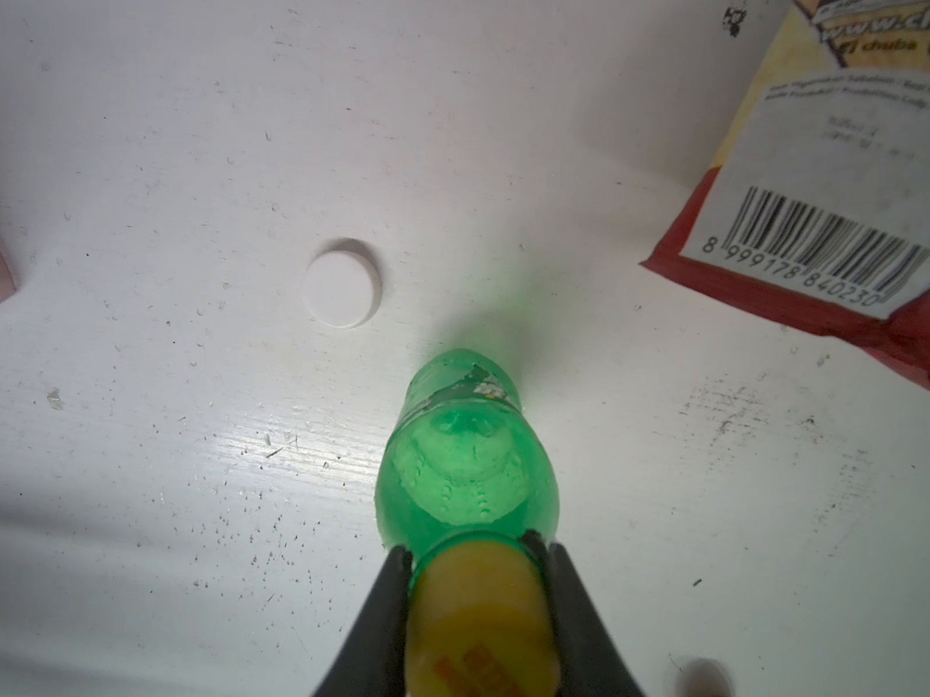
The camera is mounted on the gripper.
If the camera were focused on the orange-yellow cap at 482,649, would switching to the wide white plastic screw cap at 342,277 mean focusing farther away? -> yes
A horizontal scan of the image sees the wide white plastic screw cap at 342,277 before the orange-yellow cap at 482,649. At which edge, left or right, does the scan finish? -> right
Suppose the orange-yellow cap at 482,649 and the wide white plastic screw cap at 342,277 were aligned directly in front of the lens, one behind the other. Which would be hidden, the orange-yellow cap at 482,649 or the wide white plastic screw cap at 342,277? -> the wide white plastic screw cap
